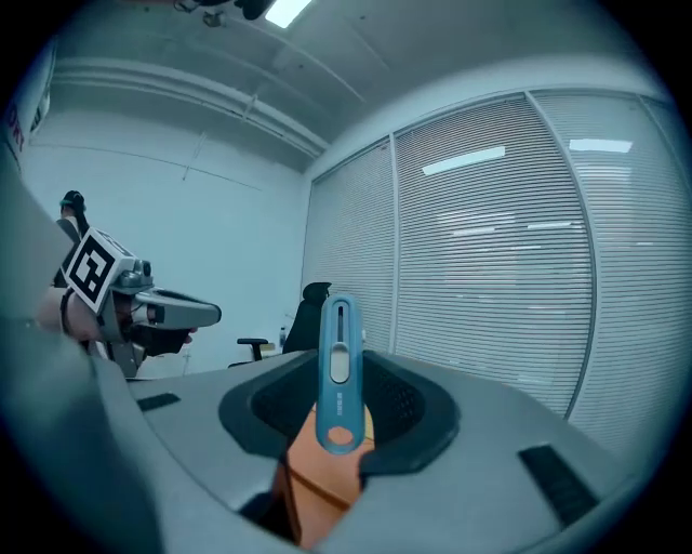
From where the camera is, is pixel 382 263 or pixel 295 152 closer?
pixel 382 263

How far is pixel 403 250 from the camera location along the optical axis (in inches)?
38.92

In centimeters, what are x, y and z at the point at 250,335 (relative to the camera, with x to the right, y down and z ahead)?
(-104.3, 67.7, 157.8)

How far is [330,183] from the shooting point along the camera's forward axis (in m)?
1.613

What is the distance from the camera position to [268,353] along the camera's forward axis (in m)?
1.426

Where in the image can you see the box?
(319, 477)

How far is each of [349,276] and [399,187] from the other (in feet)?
2.491

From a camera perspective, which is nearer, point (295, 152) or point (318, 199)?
point (318, 199)

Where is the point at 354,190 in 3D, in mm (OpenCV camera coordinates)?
(75, -741, 1362)

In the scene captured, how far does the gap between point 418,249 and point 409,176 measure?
527 millimetres

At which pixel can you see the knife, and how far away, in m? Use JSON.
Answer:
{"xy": [341, 373], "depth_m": 0.088}

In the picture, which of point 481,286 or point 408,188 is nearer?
point 481,286

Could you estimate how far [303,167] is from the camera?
205.8cm

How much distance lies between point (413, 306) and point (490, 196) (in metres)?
0.752

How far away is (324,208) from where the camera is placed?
1627 millimetres

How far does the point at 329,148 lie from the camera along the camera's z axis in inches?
66.43

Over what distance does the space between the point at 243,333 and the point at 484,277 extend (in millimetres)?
2075

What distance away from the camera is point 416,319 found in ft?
2.910

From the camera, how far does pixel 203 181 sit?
1214 mm
